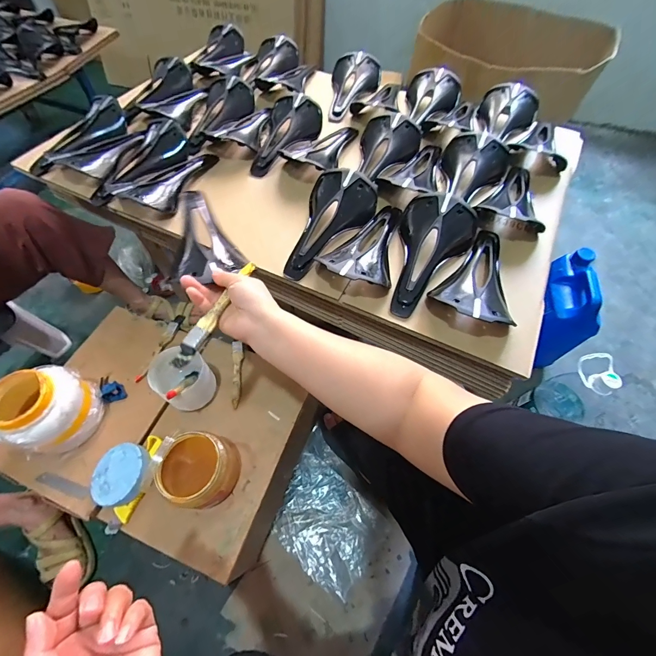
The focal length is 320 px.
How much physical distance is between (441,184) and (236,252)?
432 millimetres

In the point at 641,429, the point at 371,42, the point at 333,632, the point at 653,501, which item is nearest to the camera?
the point at 653,501

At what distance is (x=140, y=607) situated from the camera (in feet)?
0.927

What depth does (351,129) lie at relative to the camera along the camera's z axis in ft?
2.519

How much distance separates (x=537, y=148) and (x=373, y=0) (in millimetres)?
1384

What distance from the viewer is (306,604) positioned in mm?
668

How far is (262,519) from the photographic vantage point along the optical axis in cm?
73.9

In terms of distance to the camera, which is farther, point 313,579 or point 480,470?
point 313,579

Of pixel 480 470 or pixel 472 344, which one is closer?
pixel 480 470

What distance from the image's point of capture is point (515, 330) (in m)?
0.483

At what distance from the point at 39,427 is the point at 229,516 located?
1.094 ft

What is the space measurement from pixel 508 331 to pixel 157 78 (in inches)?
39.58

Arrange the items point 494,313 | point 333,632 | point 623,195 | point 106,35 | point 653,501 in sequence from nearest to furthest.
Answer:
1. point 653,501
2. point 494,313
3. point 333,632
4. point 106,35
5. point 623,195

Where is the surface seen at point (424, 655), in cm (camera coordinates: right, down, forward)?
(7.7, 26.4, 26.1)

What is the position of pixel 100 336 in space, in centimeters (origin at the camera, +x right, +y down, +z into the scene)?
(-48.6, 1.9, 69.1)

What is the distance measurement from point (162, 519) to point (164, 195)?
1.893 ft

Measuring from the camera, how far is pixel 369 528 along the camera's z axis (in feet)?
2.371

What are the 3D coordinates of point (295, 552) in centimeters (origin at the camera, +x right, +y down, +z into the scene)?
(-7.0, 48.8, 70.3)

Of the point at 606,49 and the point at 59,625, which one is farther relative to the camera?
the point at 606,49

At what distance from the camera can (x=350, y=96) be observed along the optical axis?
79.5cm

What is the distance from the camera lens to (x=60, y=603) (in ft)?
0.881

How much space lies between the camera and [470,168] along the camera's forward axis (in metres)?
0.647

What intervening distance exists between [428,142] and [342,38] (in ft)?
4.552
